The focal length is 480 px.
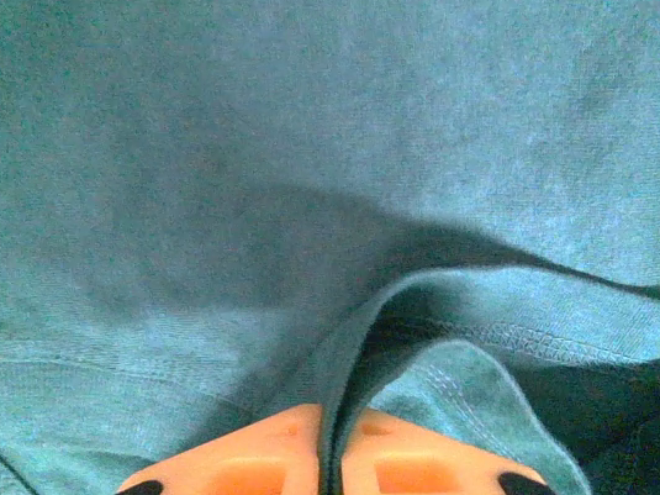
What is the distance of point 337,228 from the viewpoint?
0.110 m

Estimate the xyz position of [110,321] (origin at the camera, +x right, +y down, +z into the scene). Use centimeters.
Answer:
(-5.4, 1.8, 11.7)

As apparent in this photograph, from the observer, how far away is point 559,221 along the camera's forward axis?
11.1 centimetres

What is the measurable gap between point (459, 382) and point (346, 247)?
39 mm

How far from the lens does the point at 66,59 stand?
9.6 centimetres

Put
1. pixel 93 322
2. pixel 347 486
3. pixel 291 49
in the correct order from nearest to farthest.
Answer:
1. pixel 347 486
2. pixel 291 49
3. pixel 93 322

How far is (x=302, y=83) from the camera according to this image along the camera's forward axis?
0.099 m

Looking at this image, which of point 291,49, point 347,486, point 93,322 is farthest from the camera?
point 93,322

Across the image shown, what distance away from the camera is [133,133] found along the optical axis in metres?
0.101

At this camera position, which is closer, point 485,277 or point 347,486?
point 347,486

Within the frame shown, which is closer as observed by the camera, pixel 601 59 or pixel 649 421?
pixel 601 59

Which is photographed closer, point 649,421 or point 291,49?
point 291,49

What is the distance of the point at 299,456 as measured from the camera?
6.9cm

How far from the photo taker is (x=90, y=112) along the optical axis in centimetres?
9.9

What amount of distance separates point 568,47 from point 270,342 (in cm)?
9.3

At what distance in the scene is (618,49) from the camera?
99mm

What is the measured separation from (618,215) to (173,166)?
0.101 metres

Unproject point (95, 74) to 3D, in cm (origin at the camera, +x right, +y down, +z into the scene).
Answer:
(-4.8, -3.5, 9.7)

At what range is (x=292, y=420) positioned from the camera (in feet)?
0.268

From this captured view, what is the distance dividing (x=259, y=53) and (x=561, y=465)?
0.376 ft

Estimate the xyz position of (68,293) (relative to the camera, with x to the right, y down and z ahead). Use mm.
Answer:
(-63, 11, 114)

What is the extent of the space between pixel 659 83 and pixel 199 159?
0.099 m
